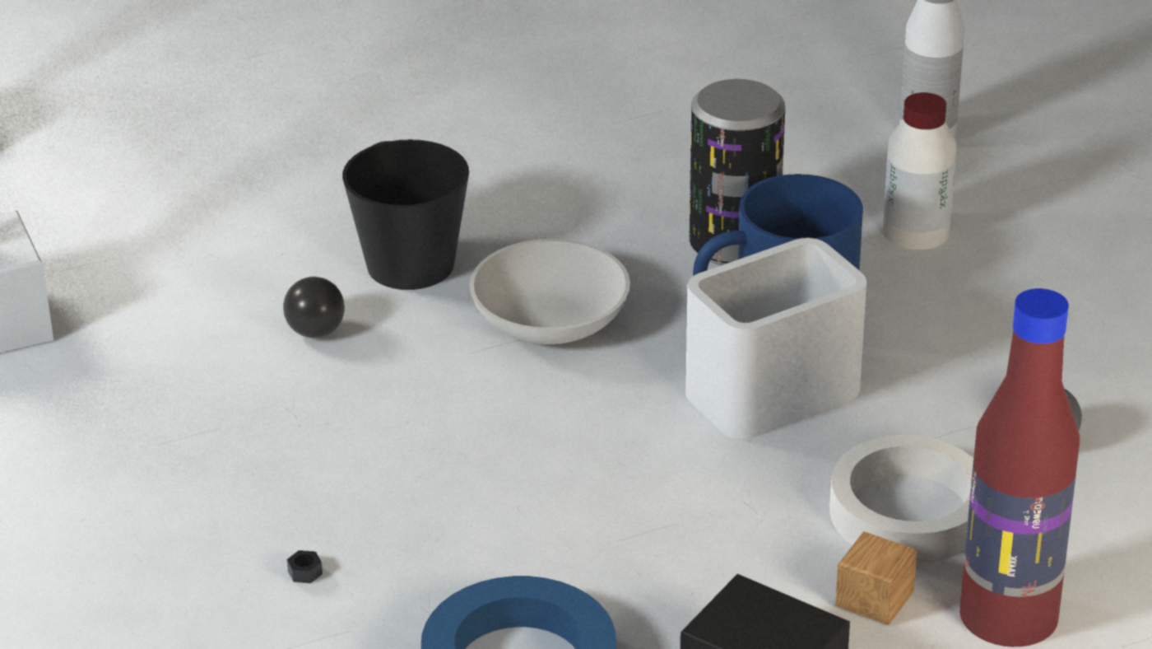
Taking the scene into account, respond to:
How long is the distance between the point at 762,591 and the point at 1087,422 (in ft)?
1.067

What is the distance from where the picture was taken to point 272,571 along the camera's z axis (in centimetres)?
175.6

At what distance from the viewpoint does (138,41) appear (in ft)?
7.543

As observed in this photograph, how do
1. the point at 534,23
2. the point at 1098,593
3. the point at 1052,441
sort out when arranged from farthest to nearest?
the point at 534,23 > the point at 1098,593 > the point at 1052,441

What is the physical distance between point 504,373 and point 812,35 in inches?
20.49

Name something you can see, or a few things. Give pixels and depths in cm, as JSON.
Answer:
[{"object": "bin", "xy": [774, 338], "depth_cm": 182.5}]

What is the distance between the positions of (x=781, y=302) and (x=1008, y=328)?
0.172 meters

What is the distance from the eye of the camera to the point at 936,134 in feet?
6.552

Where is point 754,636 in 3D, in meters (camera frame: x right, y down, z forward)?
(0.104, 0.180, 1.631)

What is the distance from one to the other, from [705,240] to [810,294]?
5.18 inches

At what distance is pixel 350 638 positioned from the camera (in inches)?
67.13

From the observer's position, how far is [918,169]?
200.2 centimetres

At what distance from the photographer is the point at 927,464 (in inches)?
71.62

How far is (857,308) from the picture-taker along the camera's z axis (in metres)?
1.852

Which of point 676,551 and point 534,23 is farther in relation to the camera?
point 534,23

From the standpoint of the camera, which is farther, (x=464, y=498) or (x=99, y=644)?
(x=464, y=498)

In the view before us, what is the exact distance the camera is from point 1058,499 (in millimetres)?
1634

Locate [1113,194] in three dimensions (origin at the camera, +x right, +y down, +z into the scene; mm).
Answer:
(400, -97, 2099)
